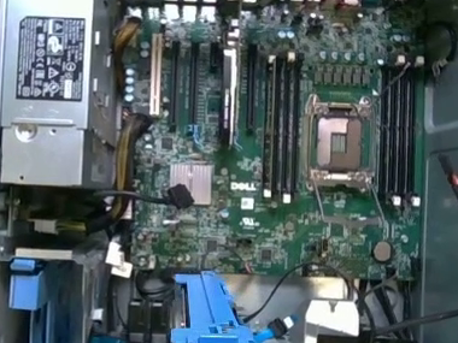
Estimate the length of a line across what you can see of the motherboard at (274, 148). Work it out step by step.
Physical size ≈ 28.8 cm
Endpoints: (274, 6), (274, 273)
Size in the image = 273 - 6 = 267 px
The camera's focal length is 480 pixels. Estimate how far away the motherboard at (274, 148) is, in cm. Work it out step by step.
Distance from the camera = focal length · physical size / size in the image = 480 · 28.8 / 267 = 51.8 cm
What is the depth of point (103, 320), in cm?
43.1
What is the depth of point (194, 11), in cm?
51.2
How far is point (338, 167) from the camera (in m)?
0.504
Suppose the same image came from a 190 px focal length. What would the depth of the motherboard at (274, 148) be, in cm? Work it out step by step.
Distance from the camera = focal length · physical size / size in the image = 190 · 28.8 / 267 = 20.5 cm
